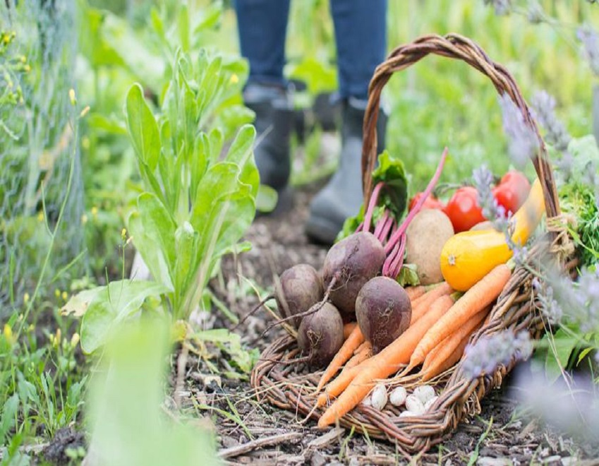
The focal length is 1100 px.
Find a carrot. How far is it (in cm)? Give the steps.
Position in the image: (383, 363)
Opposite edges: (318, 426), (451, 297)
Size in pixels = √((451 − 318)² + (426 − 297)²) = 185 px
Actual size ≈ 19.5 cm
Distance from the camera = focal length × actual size / size in pixels = 1100 × 19.5 / 185 = 115.9 cm
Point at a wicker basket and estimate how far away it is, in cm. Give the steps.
Position in the image: (502, 314)
Opposite edges: (378, 435), (499, 66)
Size in pixels = √((499 − 378)² + (435 − 66)²) = 388 px
Actual size ≈ 40.2 cm
Distance from the camera = focal length × actual size / size in pixels = 1100 × 40.2 / 388 = 114.0 cm
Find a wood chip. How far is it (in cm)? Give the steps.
Position in the image: (259, 444)
Opposite edges: (218, 455), (302, 433)
Size in pixels = √((302 − 218)² + (455 − 433)²) = 87 px
Actual size ≈ 8.6 cm
Distance from the camera = focal length × actual size / size in pixels = 1100 × 8.6 / 87 = 108.7 cm
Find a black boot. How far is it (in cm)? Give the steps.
Position in the image: (343, 177)
Opposite edges: (321, 242), (365, 101)
Size in pixels = √((365 − 321)² + (242 − 101)²) = 148 px
Actual size ≈ 23.1 cm
Distance from the camera = focal length × actual size / size in pixels = 1100 × 23.1 / 148 = 171.7 cm
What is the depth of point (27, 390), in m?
1.119
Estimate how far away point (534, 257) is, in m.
1.129
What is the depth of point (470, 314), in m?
1.163
